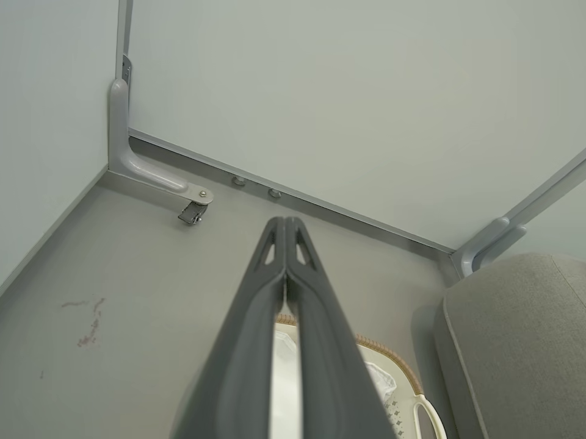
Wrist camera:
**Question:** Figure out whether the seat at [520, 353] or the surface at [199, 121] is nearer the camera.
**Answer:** the seat at [520, 353]

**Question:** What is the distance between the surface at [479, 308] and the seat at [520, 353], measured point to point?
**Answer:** about 10.4 cm

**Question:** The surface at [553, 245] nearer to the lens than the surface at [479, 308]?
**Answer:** no

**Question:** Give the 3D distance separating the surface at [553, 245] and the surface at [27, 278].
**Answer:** about 124.3 cm

